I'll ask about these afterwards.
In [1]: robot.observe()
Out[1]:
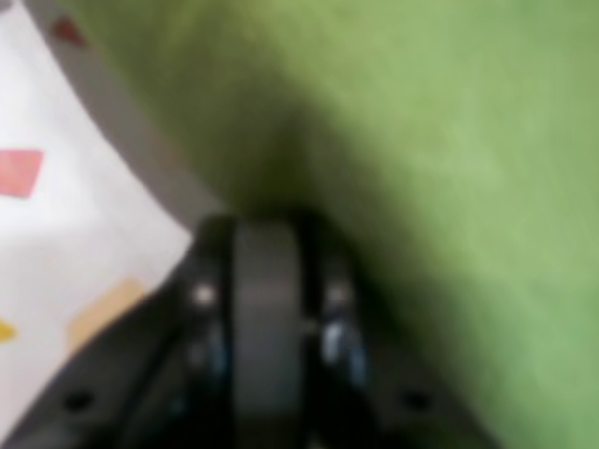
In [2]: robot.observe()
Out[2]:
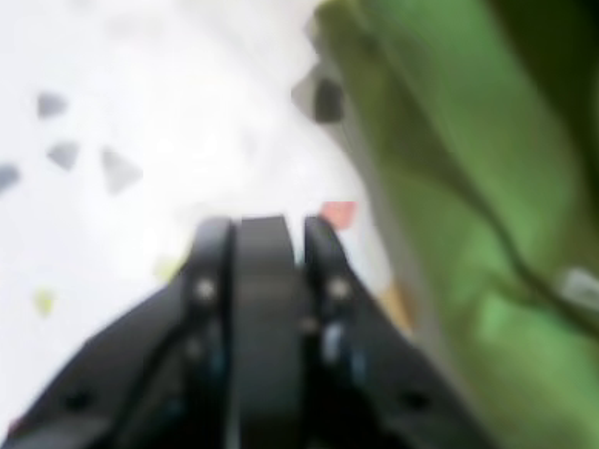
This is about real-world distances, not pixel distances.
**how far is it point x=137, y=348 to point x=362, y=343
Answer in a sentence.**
I'd say 2.6 cm.

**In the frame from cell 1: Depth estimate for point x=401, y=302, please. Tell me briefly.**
10.5 cm, roughly.

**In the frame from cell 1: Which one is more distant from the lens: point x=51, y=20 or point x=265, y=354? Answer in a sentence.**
Point x=51, y=20 is farther.

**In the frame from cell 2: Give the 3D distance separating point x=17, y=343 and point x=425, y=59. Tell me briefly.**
Roughly 10.7 cm.

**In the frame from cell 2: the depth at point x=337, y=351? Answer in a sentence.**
It's roughly 9.7 cm from the lens.

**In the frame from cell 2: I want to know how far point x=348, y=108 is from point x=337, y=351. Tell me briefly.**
About 11.4 cm apart.

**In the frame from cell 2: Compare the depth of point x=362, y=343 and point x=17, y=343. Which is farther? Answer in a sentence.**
Point x=17, y=343 is the more distant one.

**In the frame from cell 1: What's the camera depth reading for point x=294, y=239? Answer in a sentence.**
I'd estimate 10.3 cm.

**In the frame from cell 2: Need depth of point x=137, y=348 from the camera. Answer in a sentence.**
I'd say 9.3 cm.

